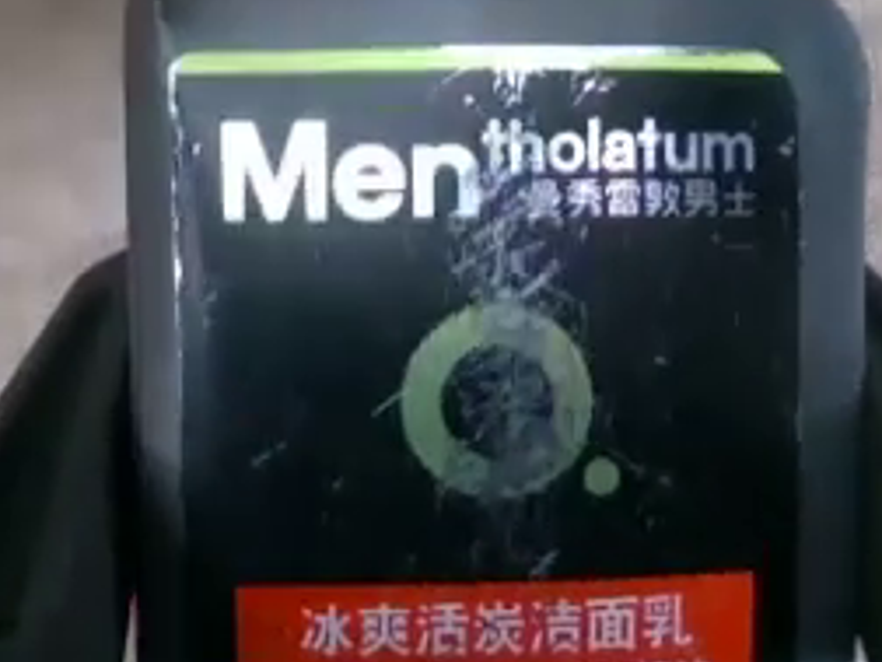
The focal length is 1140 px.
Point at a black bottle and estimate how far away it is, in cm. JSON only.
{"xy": [498, 134], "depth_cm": 9.2}
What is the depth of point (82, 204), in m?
0.15
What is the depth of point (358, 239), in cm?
9.3
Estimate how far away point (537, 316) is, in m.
0.09
